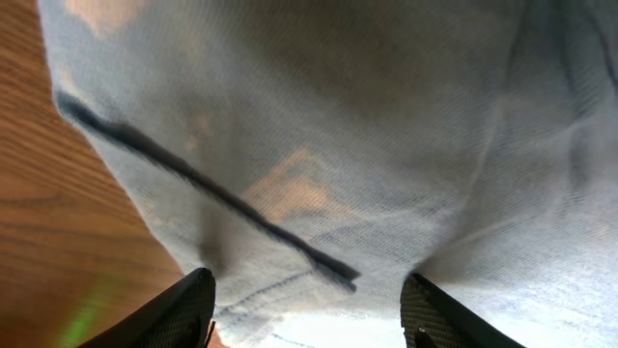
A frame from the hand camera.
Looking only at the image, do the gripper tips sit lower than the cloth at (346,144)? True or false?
True.
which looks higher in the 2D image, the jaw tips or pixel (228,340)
The jaw tips.
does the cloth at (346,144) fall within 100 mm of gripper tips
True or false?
True.
